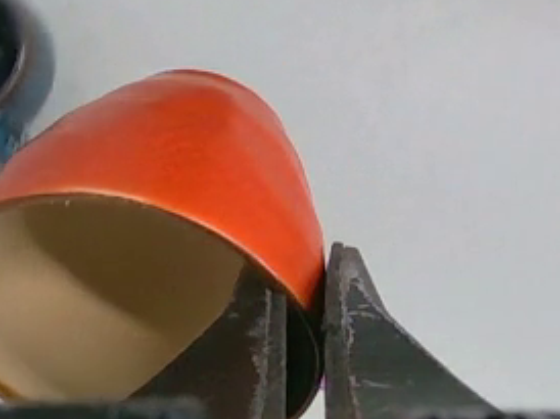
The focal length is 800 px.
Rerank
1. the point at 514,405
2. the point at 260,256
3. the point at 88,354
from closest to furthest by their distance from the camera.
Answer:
the point at 260,256
the point at 88,354
the point at 514,405

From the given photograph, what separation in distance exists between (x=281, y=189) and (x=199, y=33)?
1.056ft

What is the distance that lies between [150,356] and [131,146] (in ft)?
0.172

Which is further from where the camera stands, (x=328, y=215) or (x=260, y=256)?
(x=328, y=215)

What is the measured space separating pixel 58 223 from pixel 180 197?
0.047 metres

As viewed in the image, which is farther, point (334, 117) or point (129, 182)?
point (334, 117)

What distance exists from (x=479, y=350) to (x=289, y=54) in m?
0.196

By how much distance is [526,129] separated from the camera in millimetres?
447

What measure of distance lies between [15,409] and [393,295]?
41.4cm

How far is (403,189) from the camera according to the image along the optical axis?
0.443 meters

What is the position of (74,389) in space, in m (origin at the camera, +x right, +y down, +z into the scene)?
(-0.039, 0.034, 0.157)

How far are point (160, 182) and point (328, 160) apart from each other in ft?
1.064

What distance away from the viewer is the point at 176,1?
0.444m

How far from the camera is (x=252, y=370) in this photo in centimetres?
9.0

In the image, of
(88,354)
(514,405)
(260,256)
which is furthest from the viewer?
(514,405)

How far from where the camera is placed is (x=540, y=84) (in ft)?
1.472

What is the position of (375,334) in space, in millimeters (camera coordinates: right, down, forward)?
(12, 16, 101)

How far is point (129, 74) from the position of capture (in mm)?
441

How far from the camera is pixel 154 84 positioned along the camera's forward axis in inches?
6.12

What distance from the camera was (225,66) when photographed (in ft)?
1.454

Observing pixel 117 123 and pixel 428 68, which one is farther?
pixel 428 68

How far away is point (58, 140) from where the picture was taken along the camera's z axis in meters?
0.135

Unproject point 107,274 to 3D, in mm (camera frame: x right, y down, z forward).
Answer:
(-34, 13, 163)
